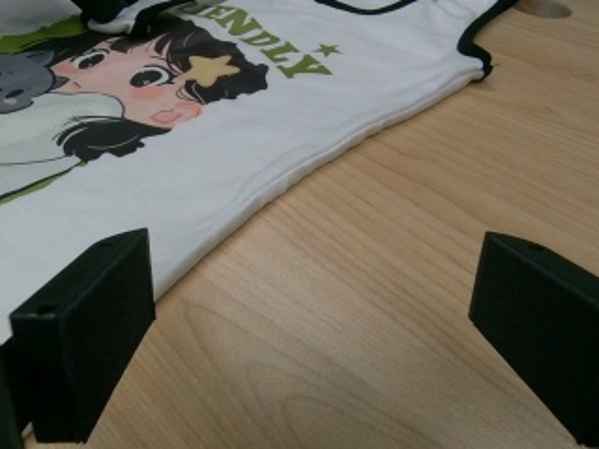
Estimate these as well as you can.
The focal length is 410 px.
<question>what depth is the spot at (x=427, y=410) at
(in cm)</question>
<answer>About 12.1 centimetres</answer>
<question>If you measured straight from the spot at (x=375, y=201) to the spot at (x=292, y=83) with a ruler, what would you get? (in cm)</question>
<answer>About 9.9 centimetres</answer>
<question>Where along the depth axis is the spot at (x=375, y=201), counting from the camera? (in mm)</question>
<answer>About 179 millimetres</answer>
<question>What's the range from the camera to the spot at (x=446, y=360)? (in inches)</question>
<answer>About 5.2 inches</answer>
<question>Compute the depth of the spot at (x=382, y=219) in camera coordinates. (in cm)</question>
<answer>About 17.2 centimetres</answer>
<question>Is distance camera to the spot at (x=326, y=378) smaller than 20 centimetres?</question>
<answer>Yes</answer>
